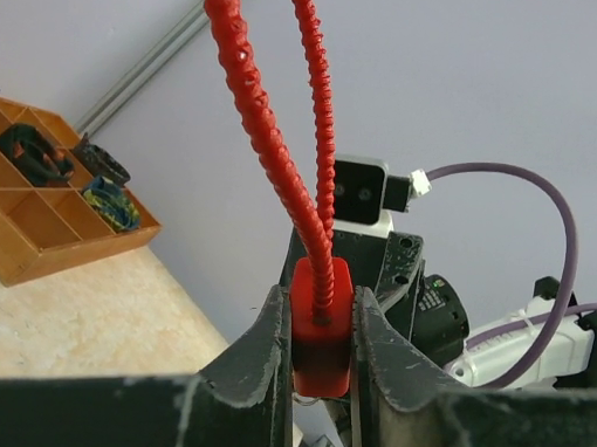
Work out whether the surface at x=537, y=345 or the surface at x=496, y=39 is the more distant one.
surface at x=496, y=39
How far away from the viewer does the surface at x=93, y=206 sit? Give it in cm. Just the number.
63.1
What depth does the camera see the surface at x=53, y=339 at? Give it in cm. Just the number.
45.8
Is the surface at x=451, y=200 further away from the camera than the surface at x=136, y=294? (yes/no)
yes
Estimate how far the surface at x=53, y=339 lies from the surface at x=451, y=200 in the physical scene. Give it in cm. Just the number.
62.2
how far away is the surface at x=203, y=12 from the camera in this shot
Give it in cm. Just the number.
86.3
